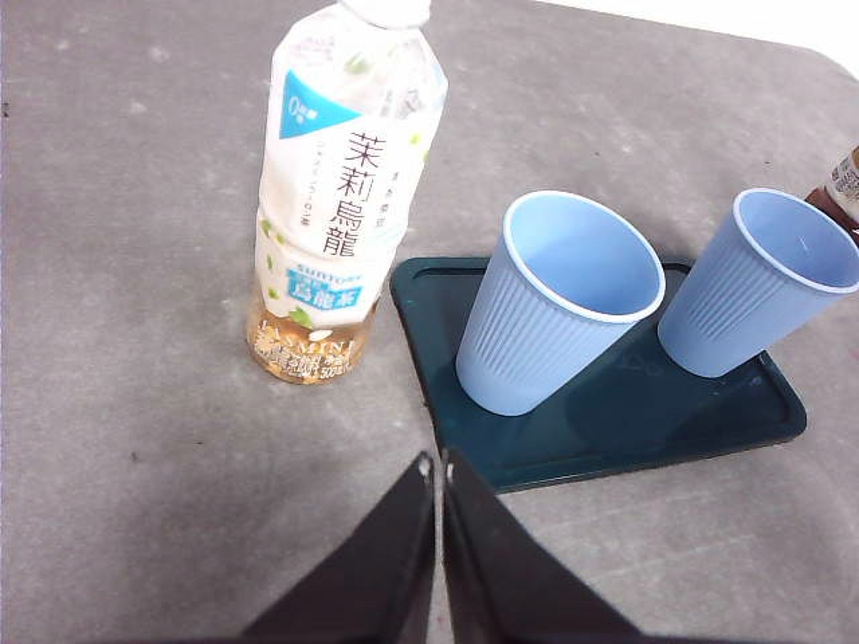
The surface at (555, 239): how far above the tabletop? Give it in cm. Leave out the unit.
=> 8.6
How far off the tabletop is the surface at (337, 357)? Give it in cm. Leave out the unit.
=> 1.9
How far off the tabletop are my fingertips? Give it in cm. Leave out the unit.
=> 17.8
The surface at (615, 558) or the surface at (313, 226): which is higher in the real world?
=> surface at (313, 226)
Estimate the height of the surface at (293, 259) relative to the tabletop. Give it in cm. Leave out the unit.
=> 8.8
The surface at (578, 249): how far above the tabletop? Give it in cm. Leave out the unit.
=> 8.5
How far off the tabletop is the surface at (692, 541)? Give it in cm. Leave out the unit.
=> 0.0
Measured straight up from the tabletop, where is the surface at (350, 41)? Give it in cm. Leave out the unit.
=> 17.9
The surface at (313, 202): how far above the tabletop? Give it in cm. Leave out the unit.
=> 12.3
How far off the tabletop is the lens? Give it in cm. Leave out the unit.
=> 28.7
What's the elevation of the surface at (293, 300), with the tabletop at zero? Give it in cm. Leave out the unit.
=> 6.3
